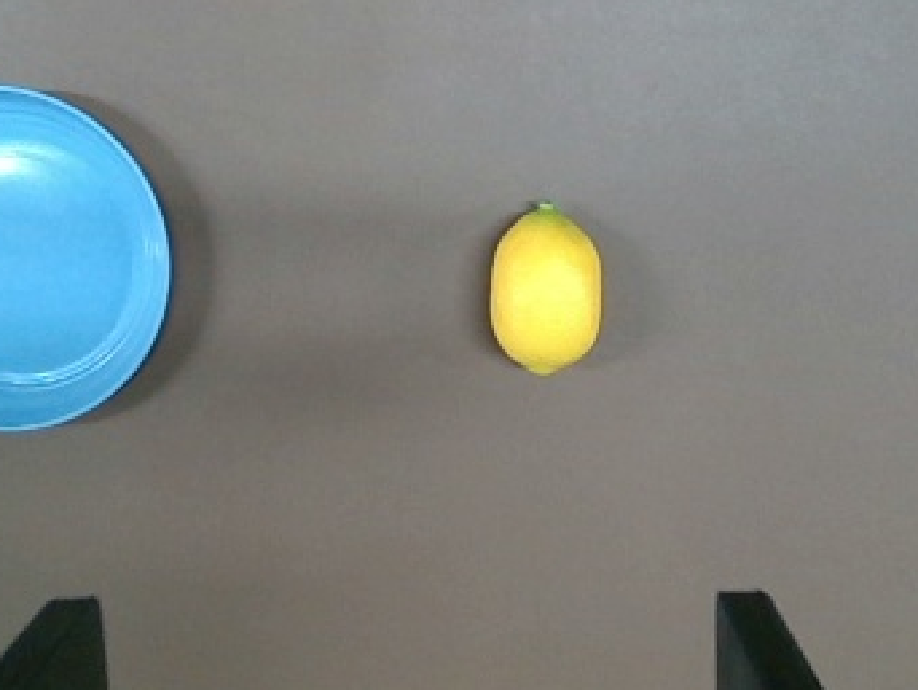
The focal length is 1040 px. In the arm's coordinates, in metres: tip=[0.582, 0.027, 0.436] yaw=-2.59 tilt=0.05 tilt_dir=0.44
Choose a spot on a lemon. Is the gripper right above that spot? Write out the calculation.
Lemon: pixel (548, 291)
Going straight down, the gripper lands at: (495, 258)
Error right in the image ~ 0.028 m
Error up in the image ~ -0.013 m
Image right, in the arm's axes = (cos(yaw), sin(yaw)) = (cos(-2.59), sin(-2.59)) = (-0.852, -0.524)
Image up, in the arm's axes = (-sin(yaw), cos(yaw)) = (0.524, -0.852)
Move = error right * image right + error up * image up = 0.028 * (-0.852, -0.524) + (-0.013) * (0.524, -0.852) = (-0.031, -0.004) m
Target = tip + move = (0.582, 0.027) + (-0.031, -0.004) = (0.551, 0.023) m
Distance to move = sqrt((-0.031)**2 + (-0.004)**2) = 0.031 m
Lined up (within 0.02 m)? 0.031 >= 0.02, so no
